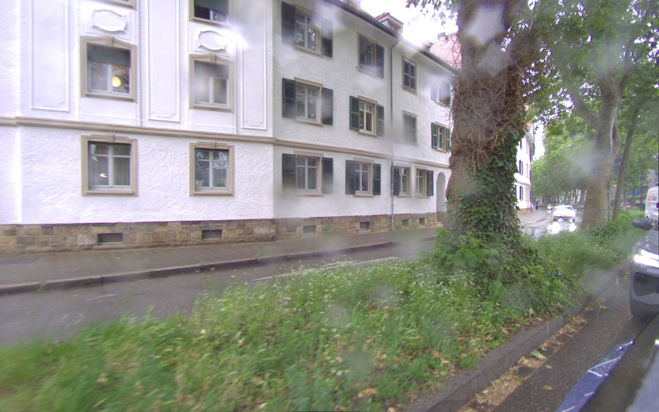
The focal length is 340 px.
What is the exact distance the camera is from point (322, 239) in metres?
13.4

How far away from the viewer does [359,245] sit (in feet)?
39.9

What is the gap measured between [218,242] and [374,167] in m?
8.51

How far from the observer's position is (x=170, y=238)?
456 inches

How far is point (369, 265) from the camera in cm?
1673

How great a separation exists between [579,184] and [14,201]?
9262cm

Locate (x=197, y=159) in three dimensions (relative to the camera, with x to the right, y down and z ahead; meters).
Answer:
(-4.58, -1.48, 12.22)

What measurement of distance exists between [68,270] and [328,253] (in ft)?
22.4

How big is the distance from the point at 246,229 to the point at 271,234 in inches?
38.3

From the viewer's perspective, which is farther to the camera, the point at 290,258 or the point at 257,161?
the point at 257,161

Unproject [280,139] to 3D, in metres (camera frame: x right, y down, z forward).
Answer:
(-1.78, -2.38, 13.58)

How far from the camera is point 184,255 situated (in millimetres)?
9628

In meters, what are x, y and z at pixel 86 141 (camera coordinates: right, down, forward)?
(-7.49, -1.82, 10.71)

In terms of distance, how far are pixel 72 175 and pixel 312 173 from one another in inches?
342

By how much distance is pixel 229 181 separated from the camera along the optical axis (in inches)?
492

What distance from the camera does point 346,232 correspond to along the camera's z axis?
1561 centimetres

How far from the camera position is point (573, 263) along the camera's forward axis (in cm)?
646

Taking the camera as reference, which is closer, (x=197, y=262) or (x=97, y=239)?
(x=197, y=262)

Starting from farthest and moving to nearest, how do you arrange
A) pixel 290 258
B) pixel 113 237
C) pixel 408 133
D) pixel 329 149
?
1. pixel 408 133
2. pixel 329 149
3. pixel 113 237
4. pixel 290 258

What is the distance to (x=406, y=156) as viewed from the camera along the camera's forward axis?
18.9 metres

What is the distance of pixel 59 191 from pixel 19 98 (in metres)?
2.88

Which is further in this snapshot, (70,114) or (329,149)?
(329,149)

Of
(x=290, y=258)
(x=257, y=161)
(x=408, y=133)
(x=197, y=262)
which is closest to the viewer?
(x=197, y=262)
